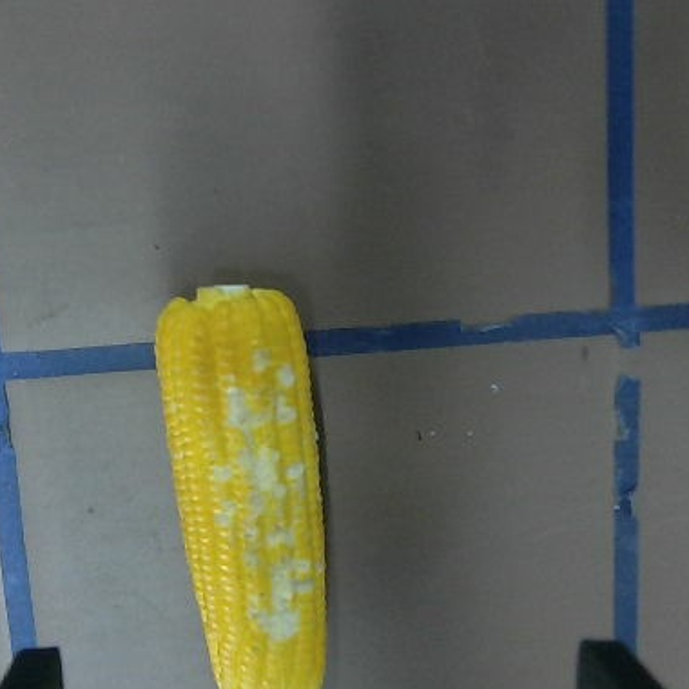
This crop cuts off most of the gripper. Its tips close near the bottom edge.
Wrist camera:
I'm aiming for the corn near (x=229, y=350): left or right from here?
left
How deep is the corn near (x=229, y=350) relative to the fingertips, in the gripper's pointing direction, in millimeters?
approximately 111 millimeters
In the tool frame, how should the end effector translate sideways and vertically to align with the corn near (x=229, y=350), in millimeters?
19 millimeters left / 49 millimeters up
